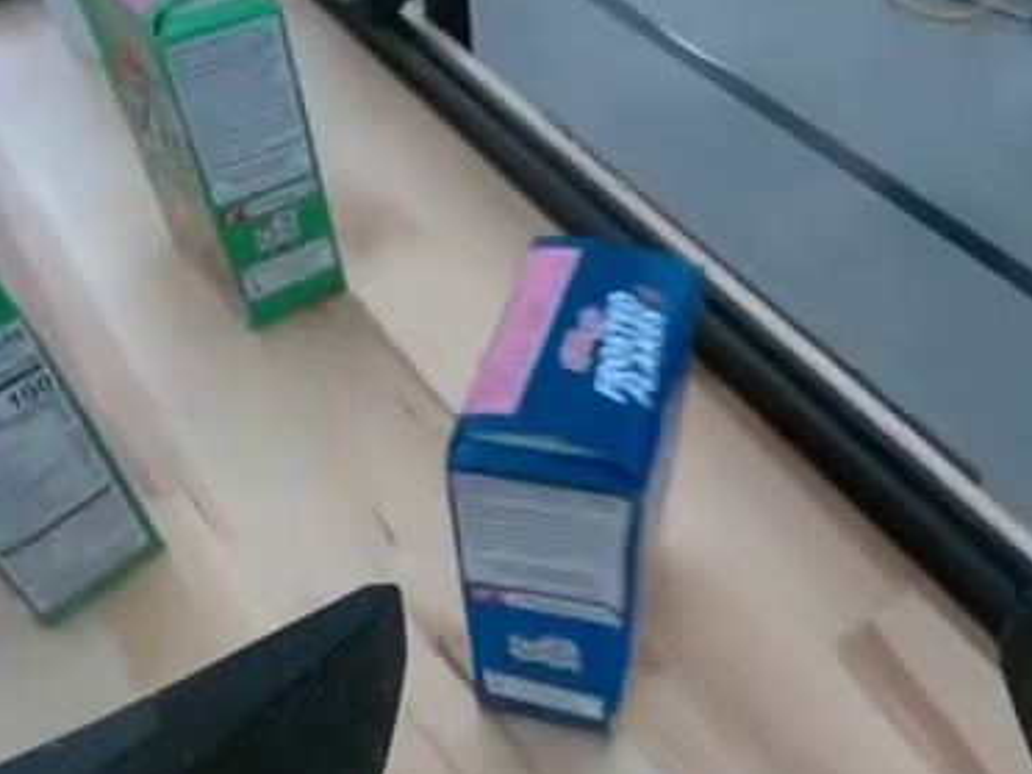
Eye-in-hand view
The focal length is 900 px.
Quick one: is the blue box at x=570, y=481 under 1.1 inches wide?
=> no
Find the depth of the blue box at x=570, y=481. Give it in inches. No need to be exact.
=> 7
